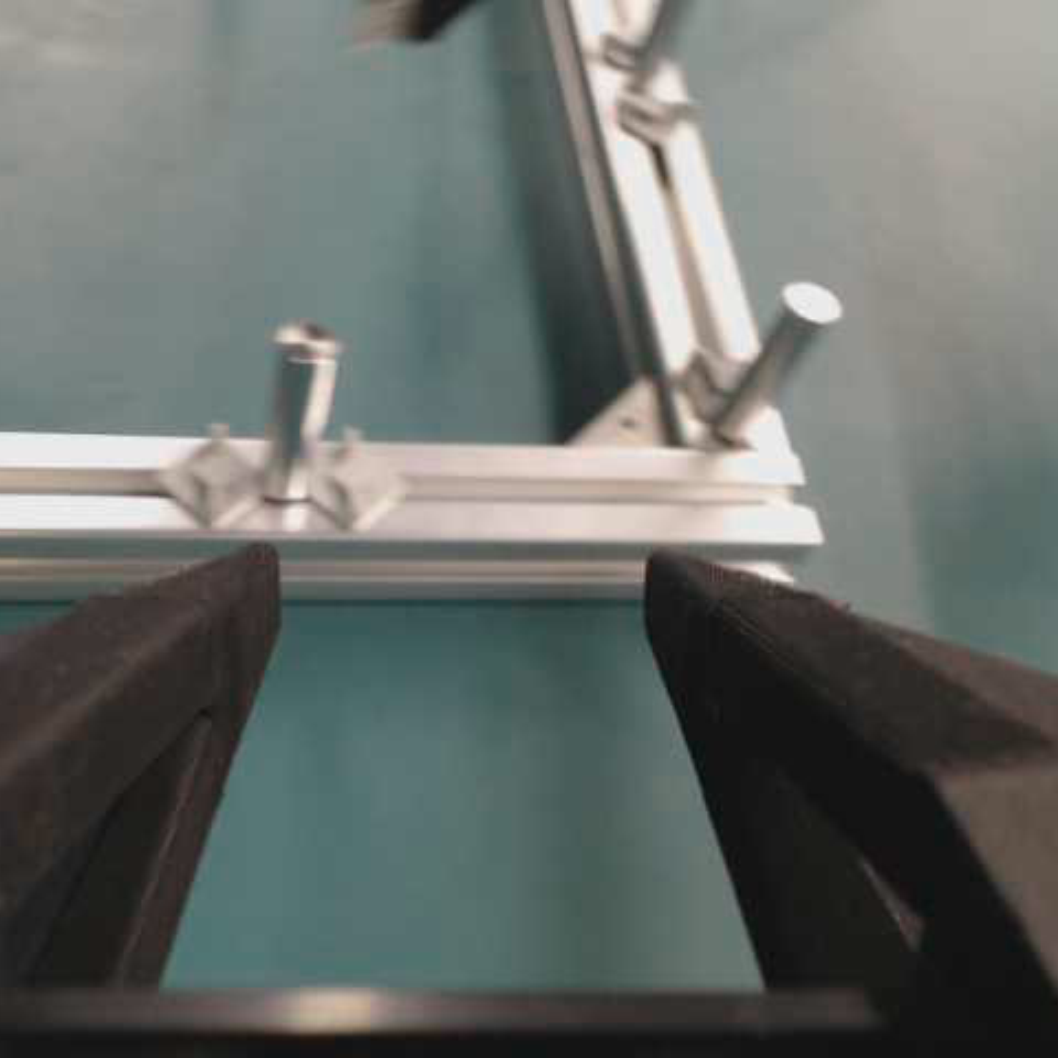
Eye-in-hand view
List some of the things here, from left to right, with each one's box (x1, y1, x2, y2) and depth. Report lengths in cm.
metal rod: [262, 322, 342, 503], 31.3 cm
metal rod: [712, 282, 842, 443], 34.7 cm

